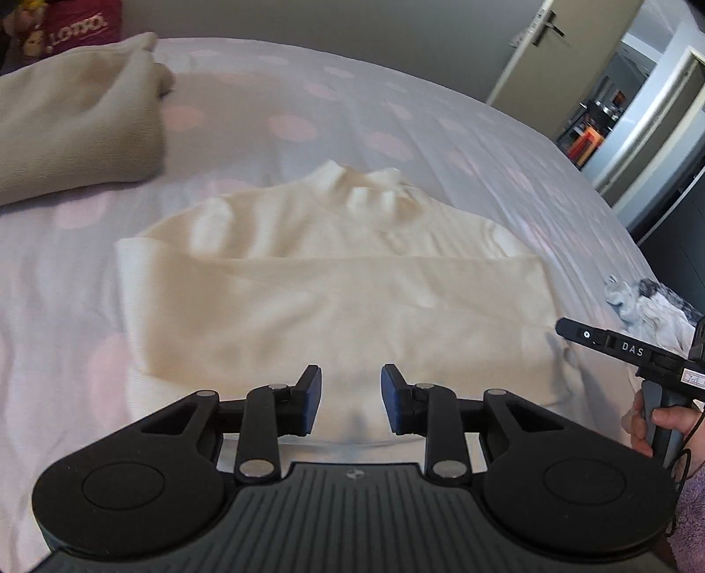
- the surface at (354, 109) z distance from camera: 19.7in.
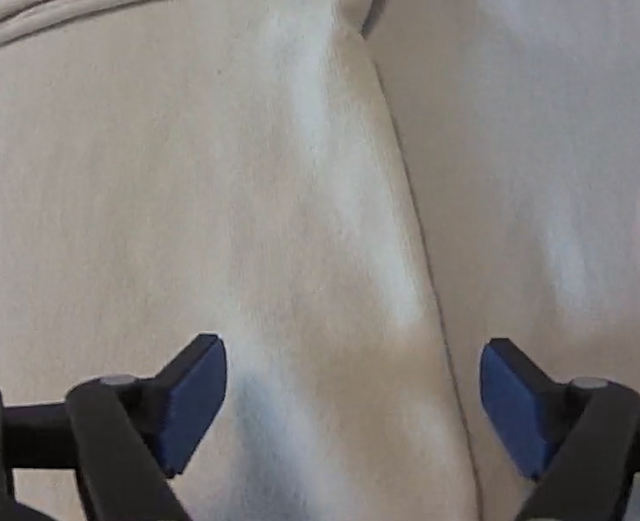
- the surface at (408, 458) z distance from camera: 6.6in.
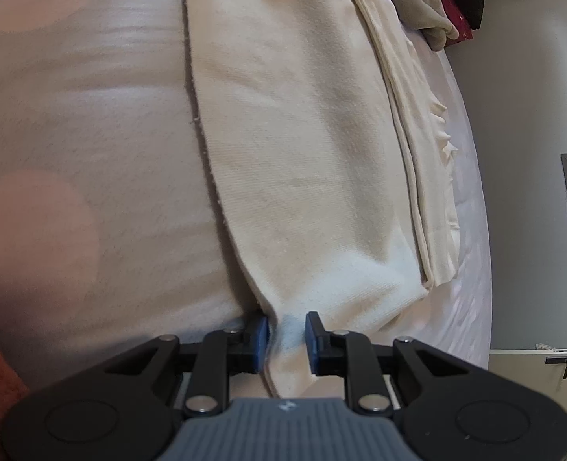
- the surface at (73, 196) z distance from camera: 3.8in.
